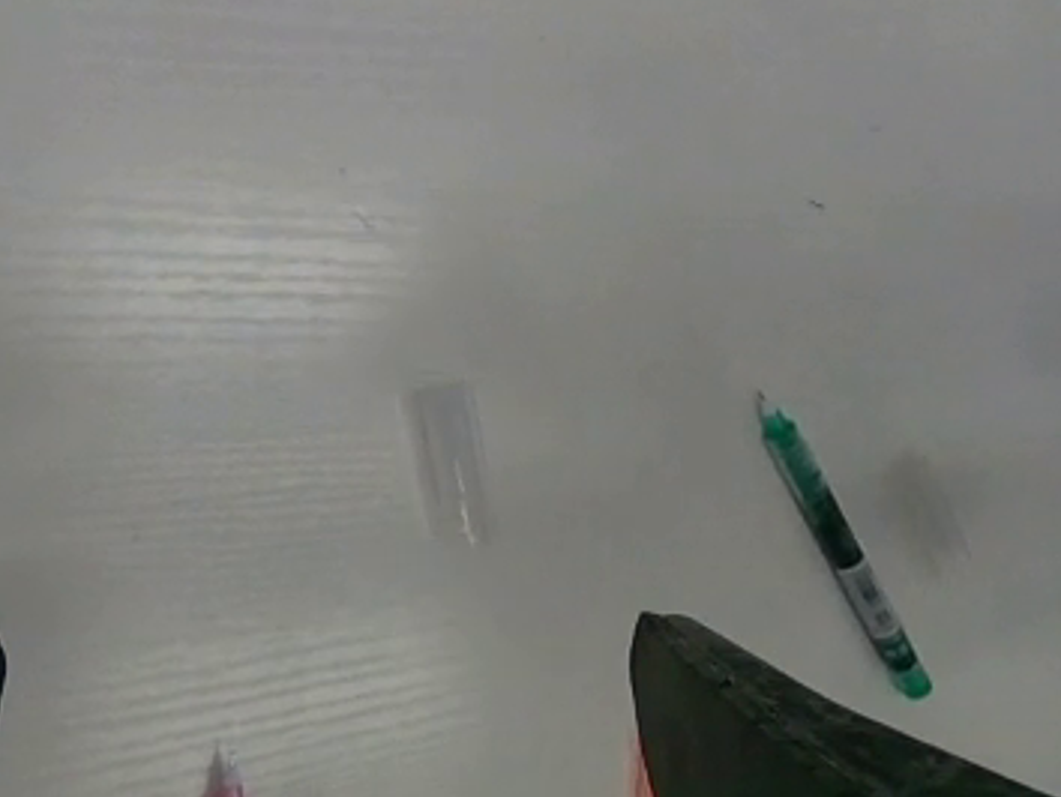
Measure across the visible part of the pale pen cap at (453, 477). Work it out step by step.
Real size: about 4.0 cm
Endpoints: (435, 385), (466, 538)
Size in pixels = sqrt((466 - 435)^2 + (538 - 385)^2) = 156 px
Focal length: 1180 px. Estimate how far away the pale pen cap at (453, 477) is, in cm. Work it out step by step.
Distance from the camera = focal length * real size / size in pixels = 1180 * 4.0 / 156 = 30.3 cm
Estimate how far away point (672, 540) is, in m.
0.33
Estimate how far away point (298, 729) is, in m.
0.29
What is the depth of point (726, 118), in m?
0.32
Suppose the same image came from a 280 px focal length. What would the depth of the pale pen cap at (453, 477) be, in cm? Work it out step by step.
Distance from the camera = focal length * real size / size in pixels = 280 * 4.0 / 156 = 7.2 cm
